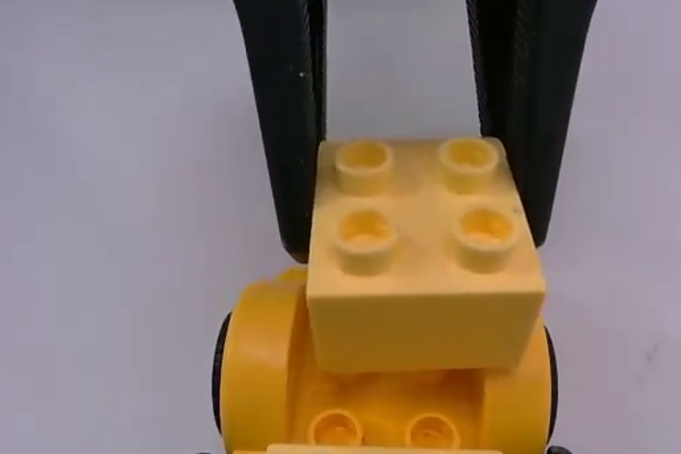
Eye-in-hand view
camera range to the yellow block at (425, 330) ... 2.8 inches.
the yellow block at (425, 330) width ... 1.2 inches.
